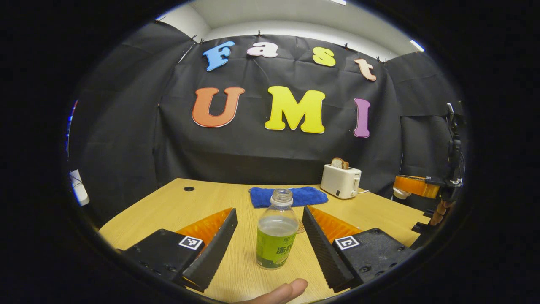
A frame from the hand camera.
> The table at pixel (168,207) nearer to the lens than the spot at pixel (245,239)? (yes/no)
No.
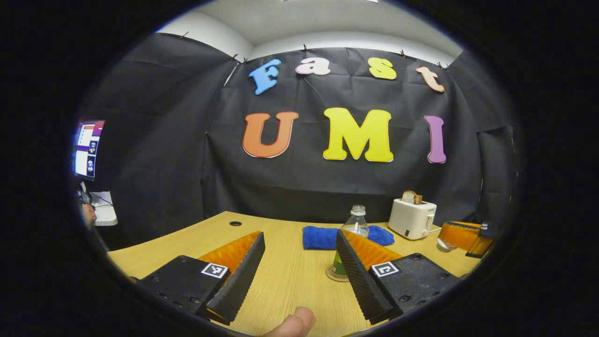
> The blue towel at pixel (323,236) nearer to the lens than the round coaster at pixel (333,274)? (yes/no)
No.
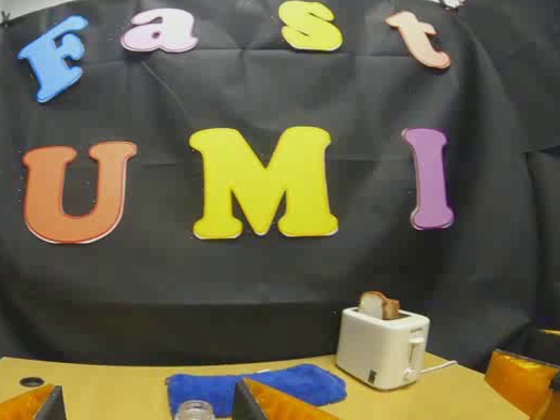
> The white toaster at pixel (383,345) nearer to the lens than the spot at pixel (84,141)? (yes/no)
Yes.
